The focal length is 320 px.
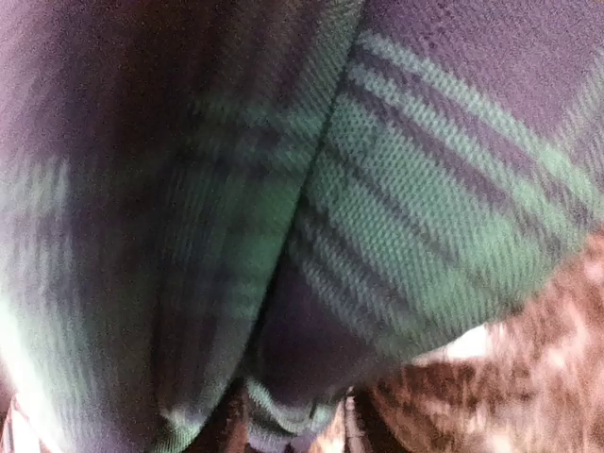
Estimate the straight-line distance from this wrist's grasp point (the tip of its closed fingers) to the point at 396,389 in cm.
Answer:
3.2

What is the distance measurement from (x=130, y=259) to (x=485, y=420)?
0.09 meters

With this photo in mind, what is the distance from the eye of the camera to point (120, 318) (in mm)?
62

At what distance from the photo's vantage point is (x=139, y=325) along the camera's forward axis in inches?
2.66

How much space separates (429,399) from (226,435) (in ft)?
0.18

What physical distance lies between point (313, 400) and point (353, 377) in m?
0.02

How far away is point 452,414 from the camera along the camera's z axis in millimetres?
68

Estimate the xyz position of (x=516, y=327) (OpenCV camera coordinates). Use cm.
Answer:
(4.7, 2.1, 5.4)

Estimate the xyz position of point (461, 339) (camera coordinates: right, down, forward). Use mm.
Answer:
(39, 26, 65)

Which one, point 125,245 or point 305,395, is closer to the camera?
point 125,245

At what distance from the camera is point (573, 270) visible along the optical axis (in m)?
0.04

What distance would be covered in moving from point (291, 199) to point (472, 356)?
0.06 metres

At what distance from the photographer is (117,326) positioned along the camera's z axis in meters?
0.06

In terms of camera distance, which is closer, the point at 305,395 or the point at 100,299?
the point at 100,299

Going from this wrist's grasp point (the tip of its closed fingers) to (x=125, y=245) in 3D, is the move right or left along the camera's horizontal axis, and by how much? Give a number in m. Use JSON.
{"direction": "left", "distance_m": 0.034}

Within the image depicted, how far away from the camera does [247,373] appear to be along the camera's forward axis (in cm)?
8.7

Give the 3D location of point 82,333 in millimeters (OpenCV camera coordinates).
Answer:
(-45, 23, 57)

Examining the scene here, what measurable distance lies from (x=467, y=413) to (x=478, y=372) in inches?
0.52

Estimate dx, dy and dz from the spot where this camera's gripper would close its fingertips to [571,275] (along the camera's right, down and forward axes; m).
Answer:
(0.052, -0.043, -0.049)

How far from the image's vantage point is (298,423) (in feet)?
0.31

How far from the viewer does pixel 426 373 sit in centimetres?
7.4

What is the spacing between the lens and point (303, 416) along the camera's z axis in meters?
0.09

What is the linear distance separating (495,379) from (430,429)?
0.03 m
